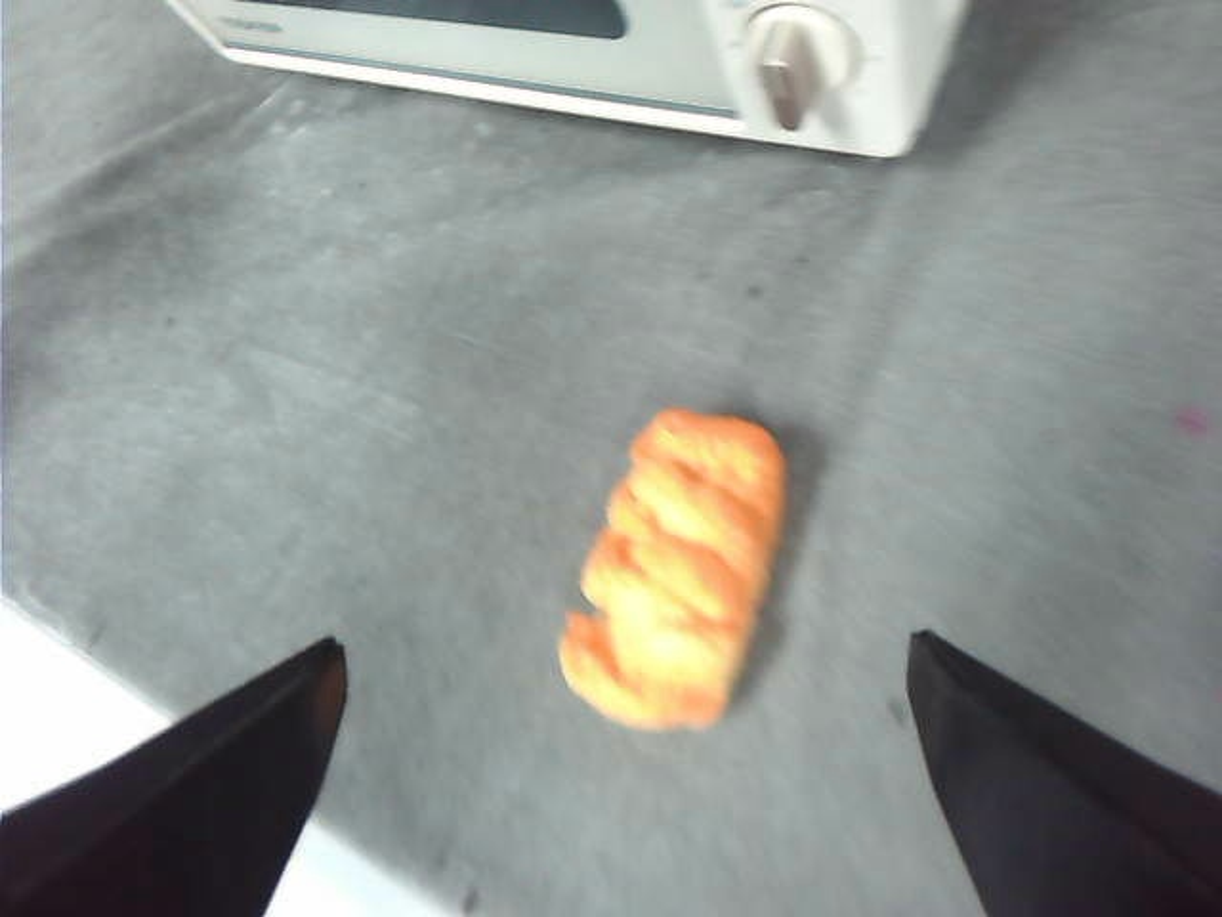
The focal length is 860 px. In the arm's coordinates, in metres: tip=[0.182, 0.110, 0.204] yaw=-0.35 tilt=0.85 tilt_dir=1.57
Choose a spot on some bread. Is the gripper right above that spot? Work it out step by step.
Bread: at (673, 566)
Going straight down, the gripper lands at: (828, 761)
Offset right in the image ≈ -0.039 m
Offset up in the image ≈ 0.057 m
Image right, in the arm's axes = (cos(yaw), sin(yaw)) = (cos(-0.35), sin(-0.35)) = (0.939, -0.343)
Image up, in the arm's axes = (-sin(yaw), cos(yaw)) = (0.343, 0.939)
Move = offset right × image right + offset up × image up = -0.039 × (0.939, -0.343) + 0.057 × (0.343, 0.939) = (-0.017, 0.067) m
New position = tip + move = (0.182, 0.110) + (-0.017, 0.067) = (0.165, 0.177) m
Length of the move = √((-0.017)² + 0.067²) = 0.069 m
Lined up (within 0.02 m)? 0.069 ≥ 0.02, so no
